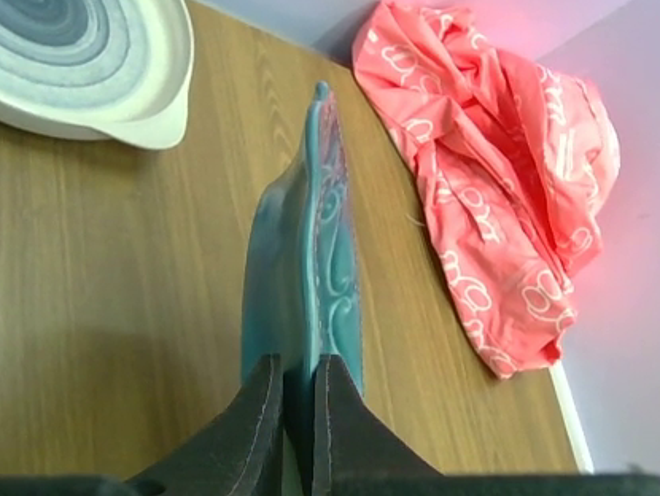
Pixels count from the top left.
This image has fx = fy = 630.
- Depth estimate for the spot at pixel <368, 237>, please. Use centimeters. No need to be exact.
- 50 centimeters
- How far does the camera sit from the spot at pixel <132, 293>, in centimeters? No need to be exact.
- 33 centimeters
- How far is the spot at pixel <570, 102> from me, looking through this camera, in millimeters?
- 546 millimeters
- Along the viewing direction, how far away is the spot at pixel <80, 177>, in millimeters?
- 338 millimeters
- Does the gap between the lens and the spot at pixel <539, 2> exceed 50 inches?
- No
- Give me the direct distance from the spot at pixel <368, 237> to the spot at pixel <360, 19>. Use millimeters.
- 220 millimeters
